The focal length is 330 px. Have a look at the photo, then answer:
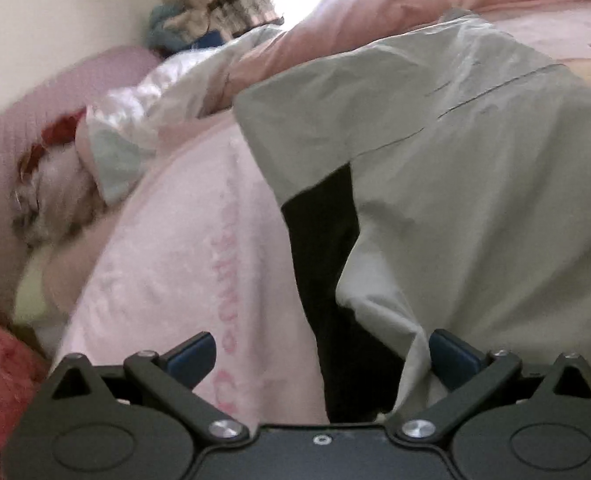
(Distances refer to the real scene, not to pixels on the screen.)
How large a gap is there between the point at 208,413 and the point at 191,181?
1.623 ft

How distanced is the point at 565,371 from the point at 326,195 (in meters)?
0.176

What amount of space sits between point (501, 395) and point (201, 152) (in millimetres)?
607

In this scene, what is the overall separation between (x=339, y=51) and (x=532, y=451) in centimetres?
83.1

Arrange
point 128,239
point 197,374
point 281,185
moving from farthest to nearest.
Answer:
point 128,239
point 281,185
point 197,374

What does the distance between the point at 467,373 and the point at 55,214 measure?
35.06 inches

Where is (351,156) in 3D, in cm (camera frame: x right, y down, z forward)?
(3.9, -6.0, 22.9)

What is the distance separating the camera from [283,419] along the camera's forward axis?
0.624ft

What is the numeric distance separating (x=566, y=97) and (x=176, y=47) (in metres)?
2.587

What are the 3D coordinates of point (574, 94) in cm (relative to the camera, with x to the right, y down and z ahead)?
(19.9, -11.1, 15.8)

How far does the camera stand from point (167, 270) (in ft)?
1.206

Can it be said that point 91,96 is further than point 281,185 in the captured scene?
Yes

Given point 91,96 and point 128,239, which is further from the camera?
point 91,96

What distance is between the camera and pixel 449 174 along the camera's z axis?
0.628 feet

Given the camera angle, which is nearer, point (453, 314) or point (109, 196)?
point (453, 314)

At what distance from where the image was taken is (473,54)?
0.752 feet

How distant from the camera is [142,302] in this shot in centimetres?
34.9

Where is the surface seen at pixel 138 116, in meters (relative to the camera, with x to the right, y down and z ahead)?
(-0.421, -0.327, 0.764)

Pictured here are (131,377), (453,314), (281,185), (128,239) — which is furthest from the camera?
(128,239)

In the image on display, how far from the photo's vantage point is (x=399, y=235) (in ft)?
0.633

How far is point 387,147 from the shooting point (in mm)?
222

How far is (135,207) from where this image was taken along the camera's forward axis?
1.887 ft

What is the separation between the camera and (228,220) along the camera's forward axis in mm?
378
